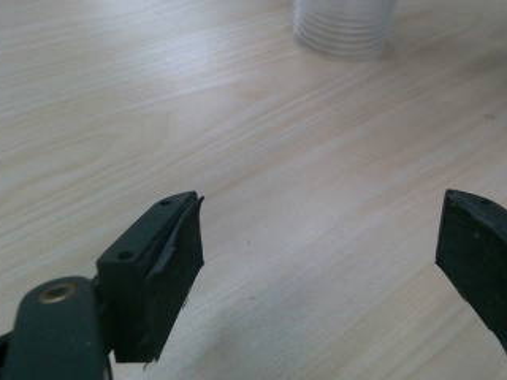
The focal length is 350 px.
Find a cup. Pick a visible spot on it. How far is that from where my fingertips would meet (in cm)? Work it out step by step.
Where the fingertips would meet: pixel (316, 213), depth ≈ 11.4 cm
Cup: pixel (341, 27), depth ≈ 22.2 cm
Forward = object depth - fingertip depth = 22.2 - 11.4 = 10.8 cm
Right of the fingertips ≈ 2.6 cm
Down from the fingertips ≈ -11.3 cm
Distance = √(forward² + right² + down²) = √(10.8² + 2.6² + (-11.3)²) = 15.8 cm
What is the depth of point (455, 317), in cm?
14.3
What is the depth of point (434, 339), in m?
0.137
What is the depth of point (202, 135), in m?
0.188
